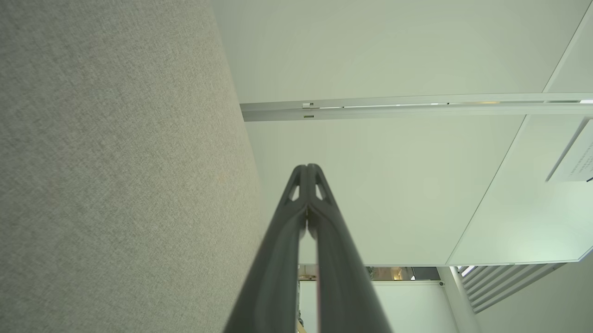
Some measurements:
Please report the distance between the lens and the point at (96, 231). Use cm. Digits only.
14.7
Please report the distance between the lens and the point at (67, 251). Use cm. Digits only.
13.0
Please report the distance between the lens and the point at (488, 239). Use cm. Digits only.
104.1
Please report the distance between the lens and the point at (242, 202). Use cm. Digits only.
40.1
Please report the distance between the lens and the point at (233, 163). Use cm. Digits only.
35.9
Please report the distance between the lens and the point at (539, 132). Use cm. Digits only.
70.0
